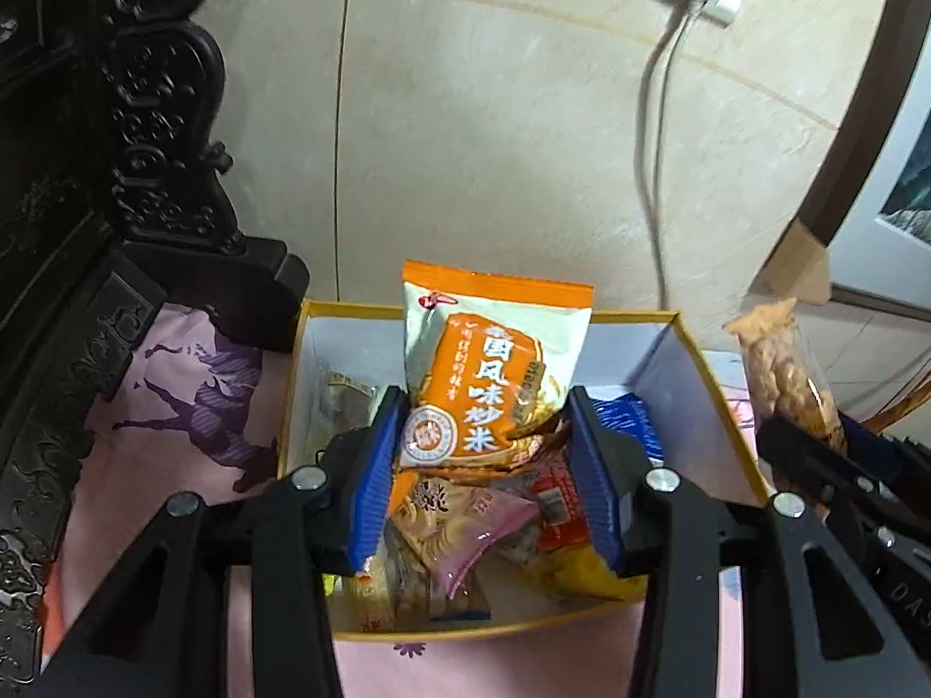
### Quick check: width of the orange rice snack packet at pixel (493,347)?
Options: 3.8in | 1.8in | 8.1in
1.8in

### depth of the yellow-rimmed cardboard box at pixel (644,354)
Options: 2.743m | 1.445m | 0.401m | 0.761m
0.401m

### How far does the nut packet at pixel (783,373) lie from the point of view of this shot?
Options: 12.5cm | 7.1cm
12.5cm

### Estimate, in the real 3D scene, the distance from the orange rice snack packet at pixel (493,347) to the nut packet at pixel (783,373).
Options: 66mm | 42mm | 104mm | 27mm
104mm

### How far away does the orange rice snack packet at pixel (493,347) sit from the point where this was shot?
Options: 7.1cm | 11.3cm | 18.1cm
11.3cm

